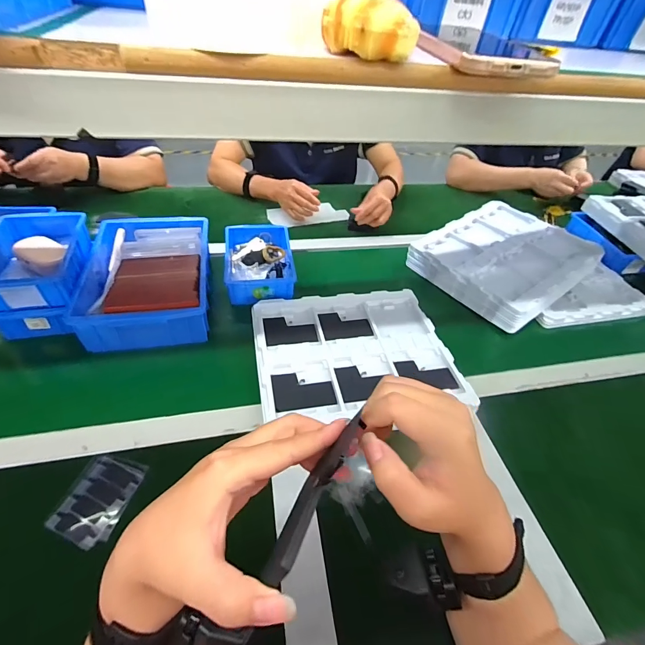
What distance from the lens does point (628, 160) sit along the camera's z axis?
4.599ft

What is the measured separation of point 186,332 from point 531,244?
2.493 feet

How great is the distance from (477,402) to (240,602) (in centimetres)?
46.9

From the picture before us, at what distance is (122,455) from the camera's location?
18.76 inches

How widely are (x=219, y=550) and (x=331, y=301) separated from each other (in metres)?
0.533

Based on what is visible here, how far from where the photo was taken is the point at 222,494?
196 mm

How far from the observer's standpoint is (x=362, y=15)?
23.8 centimetres

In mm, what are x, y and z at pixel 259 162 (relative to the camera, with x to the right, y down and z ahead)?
(-205, -520, 1159)

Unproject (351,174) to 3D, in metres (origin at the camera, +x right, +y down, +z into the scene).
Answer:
(0.094, -0.484, 1.168)

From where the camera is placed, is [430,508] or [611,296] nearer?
[430,508]

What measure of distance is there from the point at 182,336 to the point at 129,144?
2.390ft

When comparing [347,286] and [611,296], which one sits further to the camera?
[347,286]

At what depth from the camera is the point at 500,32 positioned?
401 millimetres

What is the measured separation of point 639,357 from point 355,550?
2.279 feet

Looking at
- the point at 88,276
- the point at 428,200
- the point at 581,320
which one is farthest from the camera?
the point at 428,200

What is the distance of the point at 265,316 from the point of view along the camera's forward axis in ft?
2.125

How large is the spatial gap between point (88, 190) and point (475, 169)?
3.611 ft

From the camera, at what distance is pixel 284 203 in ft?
2.967

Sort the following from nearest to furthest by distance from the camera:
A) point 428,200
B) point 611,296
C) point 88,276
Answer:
point 88,276 < point 611,296 < point 428,200

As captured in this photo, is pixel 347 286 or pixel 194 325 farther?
pixel 347 286

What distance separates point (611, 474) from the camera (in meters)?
0.505

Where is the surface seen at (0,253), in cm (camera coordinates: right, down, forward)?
(-54.4, -11.7, 60.3)

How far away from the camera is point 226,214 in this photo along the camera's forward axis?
0.922m
